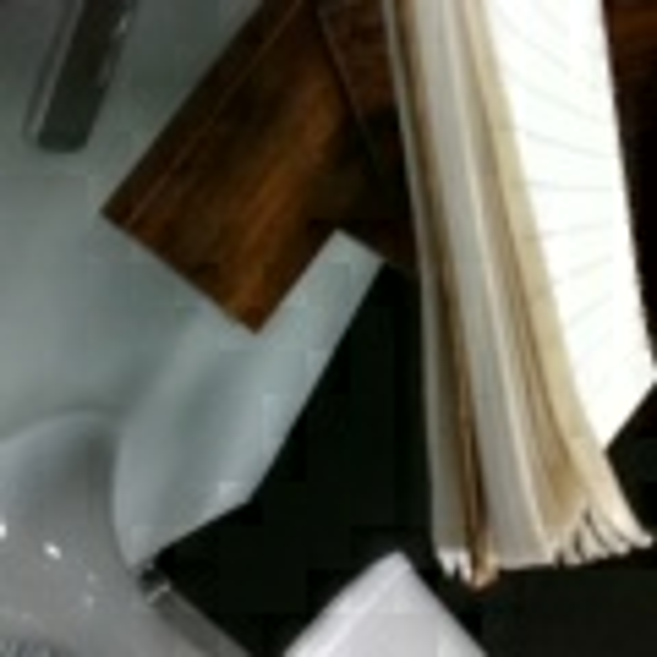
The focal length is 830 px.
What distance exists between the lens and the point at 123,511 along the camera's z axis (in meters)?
0.458

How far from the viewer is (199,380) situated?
0.441 metres

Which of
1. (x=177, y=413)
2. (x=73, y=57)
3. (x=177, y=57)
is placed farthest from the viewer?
(x=177, y=413)

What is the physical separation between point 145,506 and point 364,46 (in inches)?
11.44

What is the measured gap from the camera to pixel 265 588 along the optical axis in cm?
74.0

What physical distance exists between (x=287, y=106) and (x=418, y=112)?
0.231 meters

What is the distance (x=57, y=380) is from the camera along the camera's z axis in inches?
13.04

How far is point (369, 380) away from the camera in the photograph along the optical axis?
71.6 centimetres

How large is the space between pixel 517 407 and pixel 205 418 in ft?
1.267

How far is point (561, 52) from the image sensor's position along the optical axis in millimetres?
157

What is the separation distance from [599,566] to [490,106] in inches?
24.37

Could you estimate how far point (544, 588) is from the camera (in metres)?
0.677

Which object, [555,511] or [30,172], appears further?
[30,172]

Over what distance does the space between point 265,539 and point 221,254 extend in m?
0.438

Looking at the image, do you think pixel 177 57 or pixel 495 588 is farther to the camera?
pixel 495 588

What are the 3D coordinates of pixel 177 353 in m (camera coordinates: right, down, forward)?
(-0.086, -0.001, 0.402)

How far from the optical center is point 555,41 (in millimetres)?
153

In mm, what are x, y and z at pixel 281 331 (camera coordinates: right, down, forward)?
(-44, -14, 496)

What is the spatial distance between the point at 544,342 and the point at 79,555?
0.287 meters

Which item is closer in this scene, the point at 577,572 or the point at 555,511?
the point at 555,511

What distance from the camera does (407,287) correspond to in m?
0.704

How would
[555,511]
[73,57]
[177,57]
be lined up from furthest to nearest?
1. [177,57]
2. [73,57]
3. [555,511]

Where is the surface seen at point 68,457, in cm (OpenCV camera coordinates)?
(-12.1, 4.3, 35.2)
